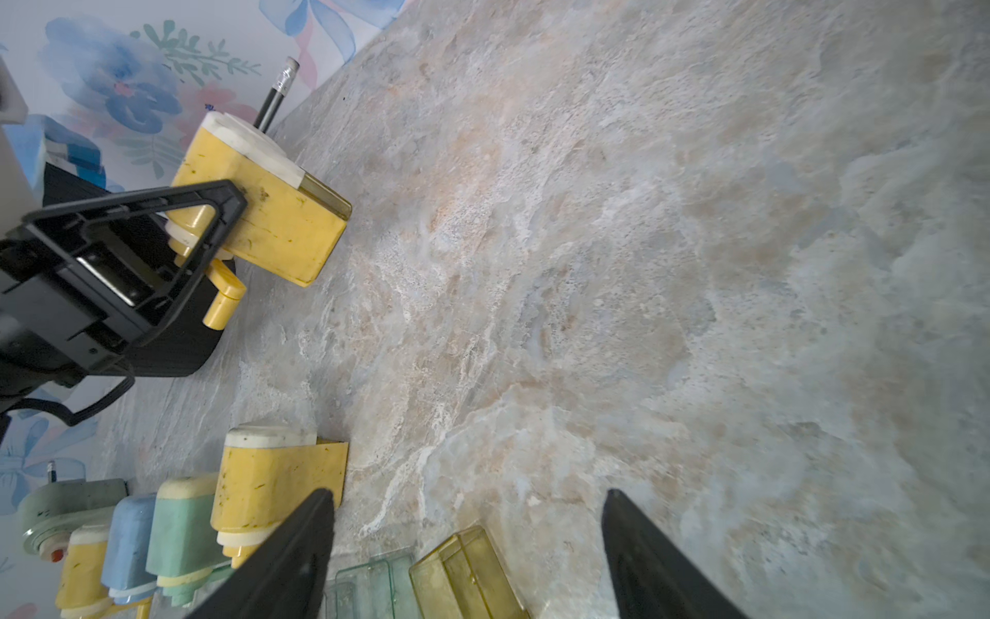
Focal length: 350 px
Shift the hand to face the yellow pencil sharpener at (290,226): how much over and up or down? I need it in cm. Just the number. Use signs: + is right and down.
-11.3, -3.6
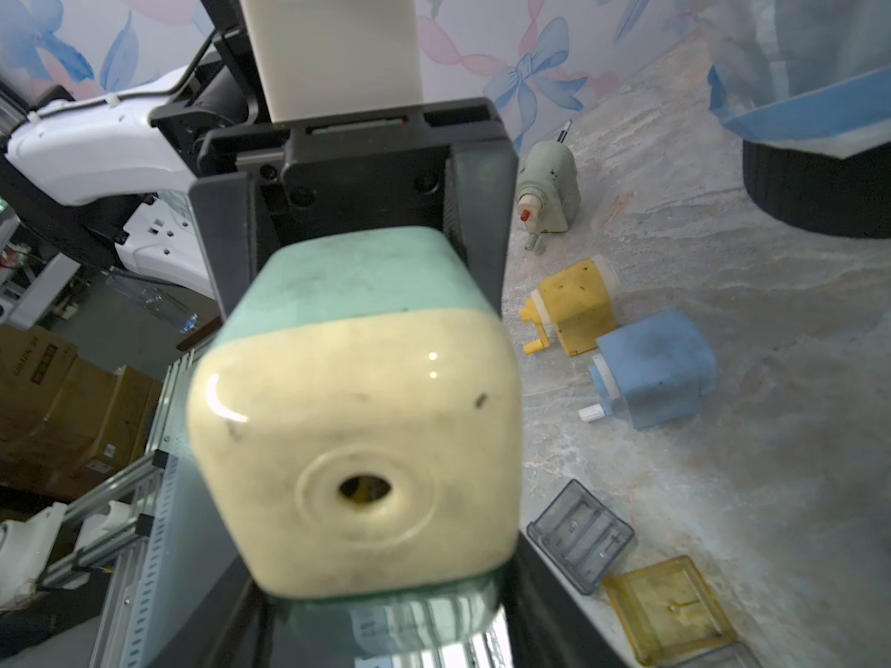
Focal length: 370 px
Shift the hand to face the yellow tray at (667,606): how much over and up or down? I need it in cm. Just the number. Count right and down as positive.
+18.9, +18.8
